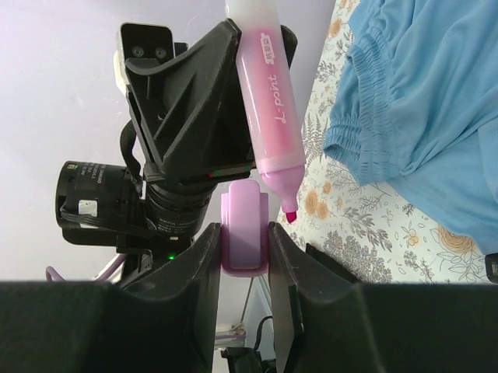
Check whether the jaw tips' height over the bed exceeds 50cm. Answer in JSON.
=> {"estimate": false}
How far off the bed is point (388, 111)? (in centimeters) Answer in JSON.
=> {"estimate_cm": 4.1}
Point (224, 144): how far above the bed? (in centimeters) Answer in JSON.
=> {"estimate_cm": 23.0}
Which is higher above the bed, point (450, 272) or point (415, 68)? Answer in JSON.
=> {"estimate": "point (415, 68)"}
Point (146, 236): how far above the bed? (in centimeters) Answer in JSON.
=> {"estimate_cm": 27.2}
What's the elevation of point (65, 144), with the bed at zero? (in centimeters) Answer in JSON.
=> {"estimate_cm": 43.6}
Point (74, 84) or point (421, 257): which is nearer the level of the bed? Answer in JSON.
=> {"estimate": "point (421, 257)"}
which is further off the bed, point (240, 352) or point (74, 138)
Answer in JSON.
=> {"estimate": "point (74, 138)"}
